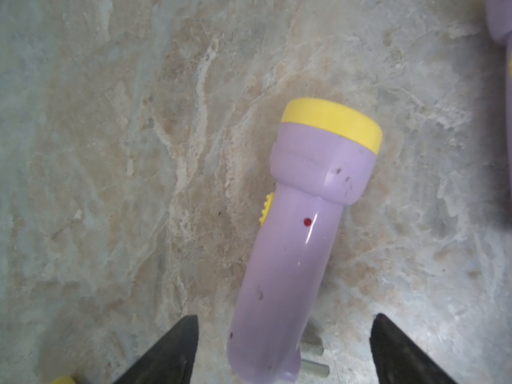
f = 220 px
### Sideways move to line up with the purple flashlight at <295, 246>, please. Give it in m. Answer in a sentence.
Taken left-right from the claw, the purple flashlight at <295, 246> is located 0.004 m to the right.

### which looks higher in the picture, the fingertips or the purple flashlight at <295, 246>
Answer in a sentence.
The purple flashlight at <295, 246> is higher in the picture.

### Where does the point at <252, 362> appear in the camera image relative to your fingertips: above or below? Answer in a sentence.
In the camera image, the point at <252, 362> is below the fingertips.

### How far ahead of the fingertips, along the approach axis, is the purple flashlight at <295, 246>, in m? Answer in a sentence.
The approach-axis offset between the TCP and the purple flashlight at <295, 246> is 0.011 m.

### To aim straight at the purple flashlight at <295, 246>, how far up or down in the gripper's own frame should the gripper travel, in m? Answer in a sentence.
For the arm to point straight at the purple flashlight at <295, 246>, its up/down shift in the gripper's own frame is 0.029 m up.

